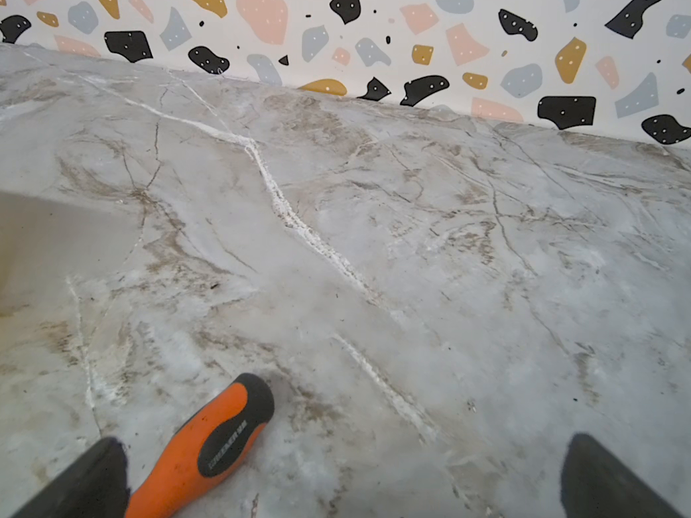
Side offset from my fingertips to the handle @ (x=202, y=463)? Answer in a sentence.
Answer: The TCP must translate sideways to align with the handle @ (x=202, y=463), by 6 centimetres left.
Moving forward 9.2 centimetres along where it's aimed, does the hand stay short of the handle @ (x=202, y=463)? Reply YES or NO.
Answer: NO
